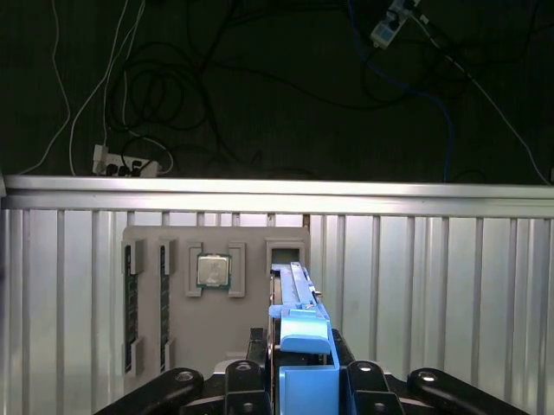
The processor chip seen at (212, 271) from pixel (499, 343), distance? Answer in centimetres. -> 33.9 centimetres
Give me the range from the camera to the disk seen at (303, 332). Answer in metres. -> 0.128 metres
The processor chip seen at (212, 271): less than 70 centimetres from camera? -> yes
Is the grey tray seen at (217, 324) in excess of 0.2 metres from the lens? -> yes
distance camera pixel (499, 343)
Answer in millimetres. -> 391 millimetres
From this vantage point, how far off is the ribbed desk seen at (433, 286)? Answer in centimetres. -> 38.9 centimetres
